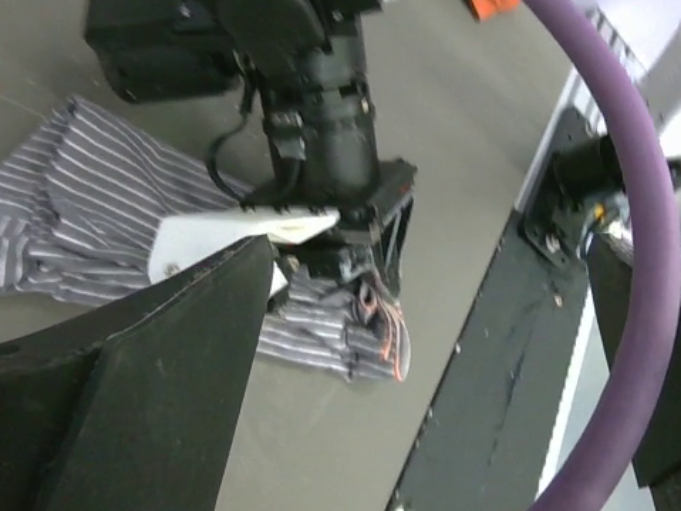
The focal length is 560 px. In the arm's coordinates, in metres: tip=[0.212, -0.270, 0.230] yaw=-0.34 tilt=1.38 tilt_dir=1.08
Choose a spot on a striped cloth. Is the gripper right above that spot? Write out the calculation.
Striped cloth: pixel (60, 222)
Where the gripper would land: (195, 352)
Gap right in the picture ≈ -0.081 m
Gap up in the picture ≈ 0.057 m
Picture right, in the arm's axes = (cos(yaw), sin(yaw)) = (cos(-0.34), sin(-0.34)) = (0.943, -0.333)
Picture up, in the arm's axes = (-sin(yaw), cos(yaw)) = (0.333, 0.943)
Move = gap right × picture right + gap up × picture up = -0.081 × (0.943, -0.333) + 0.057 × (0.333, 0.943) = (-0.057, 0.081) m
New position = tip + move = (0.212, -0.270) + (-0.057, 0.081) = (0.155, -0.189) m
Length of the move = √((-0.057)² + 0.081²) = 0.099 m
Lined up (within 0.02 m)? 0.099 ≥ 0.02, so no
